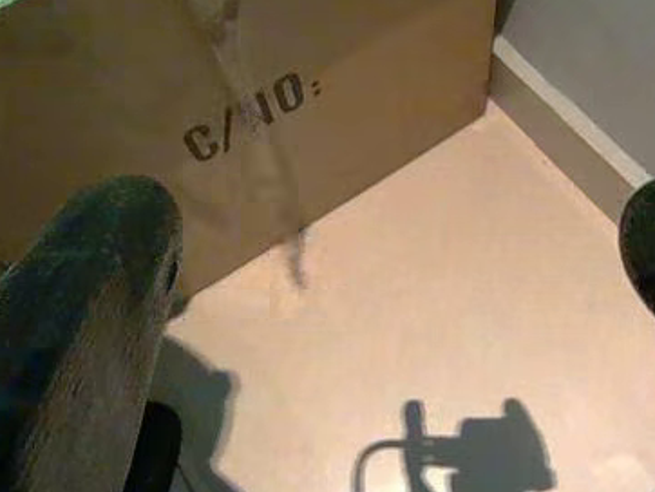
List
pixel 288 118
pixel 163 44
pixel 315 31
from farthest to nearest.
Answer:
pixel 288 118, pixel 315 31, pixel 163 44

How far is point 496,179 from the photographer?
2.663 feet

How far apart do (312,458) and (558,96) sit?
1.455ft

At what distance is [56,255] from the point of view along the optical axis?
0.252 ft

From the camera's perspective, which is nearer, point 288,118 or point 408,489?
point 288,118

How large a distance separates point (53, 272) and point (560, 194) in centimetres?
77.6

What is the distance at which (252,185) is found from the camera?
678mm

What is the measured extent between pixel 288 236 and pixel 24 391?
2.477ft

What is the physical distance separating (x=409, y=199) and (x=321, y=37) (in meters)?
0.32

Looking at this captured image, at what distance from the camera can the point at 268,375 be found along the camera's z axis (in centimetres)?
78.1

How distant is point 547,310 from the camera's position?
753mm

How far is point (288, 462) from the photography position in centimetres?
74.8

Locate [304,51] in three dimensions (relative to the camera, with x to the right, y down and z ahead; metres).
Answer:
(-0.018, -0.149, 0.544)

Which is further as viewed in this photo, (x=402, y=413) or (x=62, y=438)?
(x=402, y=413)

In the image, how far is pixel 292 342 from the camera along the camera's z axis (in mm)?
788

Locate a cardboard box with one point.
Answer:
[268, 47]

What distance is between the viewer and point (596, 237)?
0.77 metres

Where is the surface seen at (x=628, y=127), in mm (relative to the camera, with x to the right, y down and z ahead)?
(284, -111, 664)
